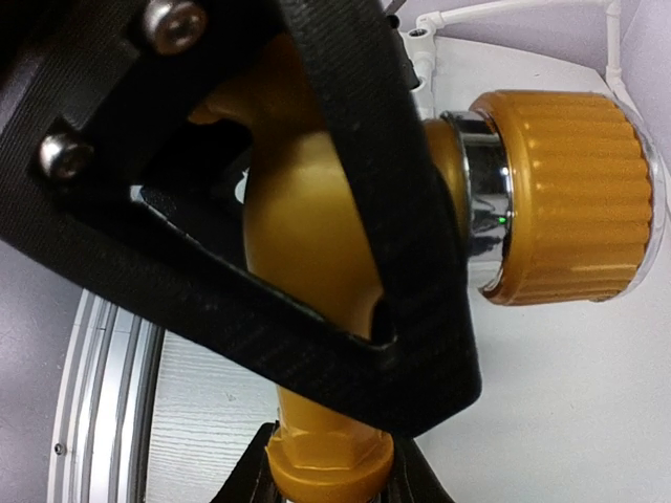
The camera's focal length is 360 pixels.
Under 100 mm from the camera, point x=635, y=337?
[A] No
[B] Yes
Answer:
[A] No
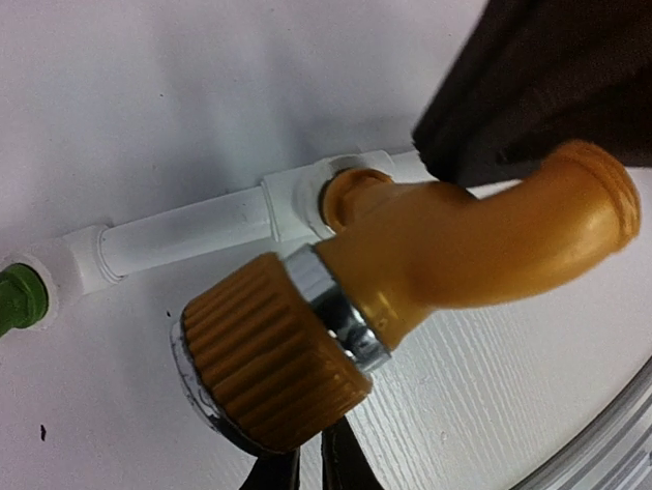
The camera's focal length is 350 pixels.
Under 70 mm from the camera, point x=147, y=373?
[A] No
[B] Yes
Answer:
[A] No
